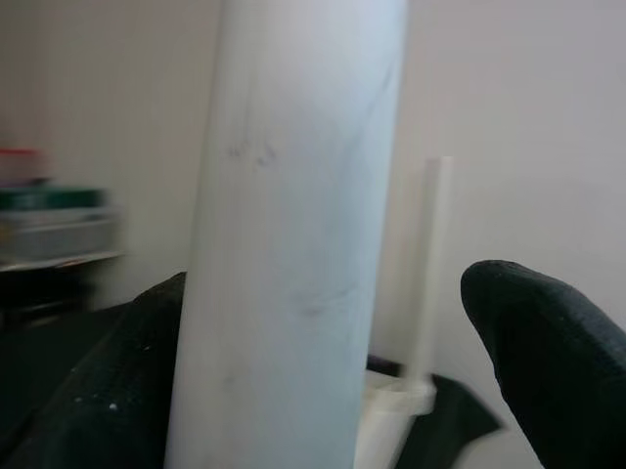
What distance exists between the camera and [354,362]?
0.203ft

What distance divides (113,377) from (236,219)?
30 millimetres

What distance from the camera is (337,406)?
6.1 centimetres

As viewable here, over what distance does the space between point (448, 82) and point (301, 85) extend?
82.1 cm

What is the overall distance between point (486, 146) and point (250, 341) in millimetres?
815

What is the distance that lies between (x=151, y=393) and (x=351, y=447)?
3.3 cm

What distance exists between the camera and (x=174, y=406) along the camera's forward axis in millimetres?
63

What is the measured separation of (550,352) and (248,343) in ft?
0.163

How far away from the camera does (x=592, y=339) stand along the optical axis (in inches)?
2.41

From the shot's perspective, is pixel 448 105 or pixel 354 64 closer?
pixel 354 64

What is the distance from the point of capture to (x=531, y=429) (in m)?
0.073

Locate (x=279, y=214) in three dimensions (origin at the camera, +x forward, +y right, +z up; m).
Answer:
(0.057, -0.005, 0.003)

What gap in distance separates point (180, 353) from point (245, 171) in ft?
0.101

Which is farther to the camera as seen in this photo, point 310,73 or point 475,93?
point 475,93

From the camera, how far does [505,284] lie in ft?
0.270

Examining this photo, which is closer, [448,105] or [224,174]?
[224,174]

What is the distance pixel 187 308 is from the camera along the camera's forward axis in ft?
0.206

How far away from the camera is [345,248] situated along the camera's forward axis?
5.9 centimetres

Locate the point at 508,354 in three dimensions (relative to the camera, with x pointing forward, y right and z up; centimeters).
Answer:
(7.8, 3.8, -2.4)

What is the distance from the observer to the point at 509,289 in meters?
0.081

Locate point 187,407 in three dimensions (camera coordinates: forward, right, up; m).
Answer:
(0.061, -0.020, -0.027)
